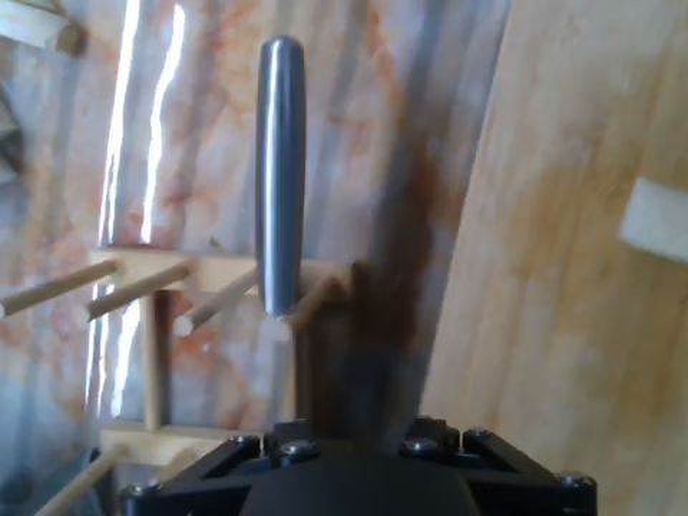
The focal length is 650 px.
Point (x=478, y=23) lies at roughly 33.3 centimeters from the camera.
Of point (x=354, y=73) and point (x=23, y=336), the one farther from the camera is point (x=23, y=336).
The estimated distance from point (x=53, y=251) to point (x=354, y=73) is 21.6 centimeters.
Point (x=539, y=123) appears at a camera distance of 32.0 centimeters.
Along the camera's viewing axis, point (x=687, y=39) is 29.9 centimeters out.
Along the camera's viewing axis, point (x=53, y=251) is 40.8 centimeters out.
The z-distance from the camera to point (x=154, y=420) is 40.3 centimeters.
